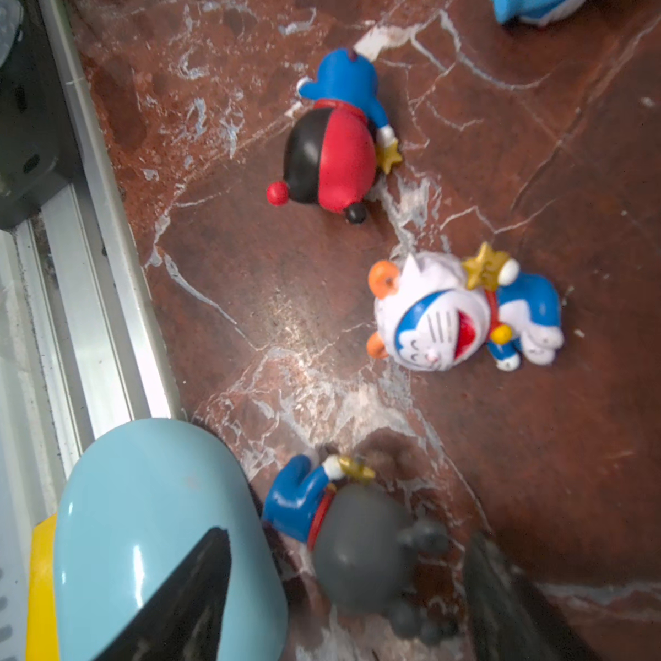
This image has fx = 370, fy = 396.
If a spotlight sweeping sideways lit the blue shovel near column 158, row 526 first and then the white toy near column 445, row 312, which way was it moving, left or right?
right

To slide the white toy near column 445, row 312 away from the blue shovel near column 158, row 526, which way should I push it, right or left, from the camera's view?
right

